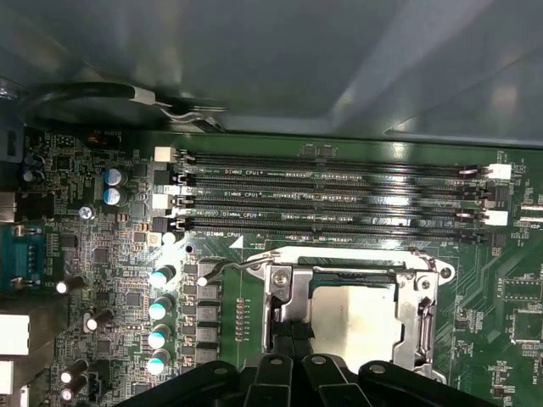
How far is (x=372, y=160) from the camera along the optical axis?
163 millimetres

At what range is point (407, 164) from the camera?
0.534 feet

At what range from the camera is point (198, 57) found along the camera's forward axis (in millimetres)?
86

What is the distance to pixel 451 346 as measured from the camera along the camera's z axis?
169 millimetres

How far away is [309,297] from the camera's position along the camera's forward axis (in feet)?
0.524

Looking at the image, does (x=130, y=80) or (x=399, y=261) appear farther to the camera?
(x=399, y=261)

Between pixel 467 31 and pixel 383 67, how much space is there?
0.023 metres

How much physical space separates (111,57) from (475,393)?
21.7cm

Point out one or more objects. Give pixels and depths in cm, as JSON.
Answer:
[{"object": "cpu", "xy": [356, 318], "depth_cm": 15.9}]

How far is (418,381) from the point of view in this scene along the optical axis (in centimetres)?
10.1

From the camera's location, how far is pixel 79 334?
166 millimetres

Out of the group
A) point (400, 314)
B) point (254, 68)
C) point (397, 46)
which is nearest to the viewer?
point (397, 46)

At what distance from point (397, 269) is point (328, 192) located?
51mm

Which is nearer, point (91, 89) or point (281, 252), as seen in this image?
point (91, 89)

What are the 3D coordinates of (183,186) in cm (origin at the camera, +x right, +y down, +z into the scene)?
(-4.0, -1.0, 15.3)

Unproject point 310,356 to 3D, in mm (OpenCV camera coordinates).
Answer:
(14, 53, 119)

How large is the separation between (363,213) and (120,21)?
128mm

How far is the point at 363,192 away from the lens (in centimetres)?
16.3
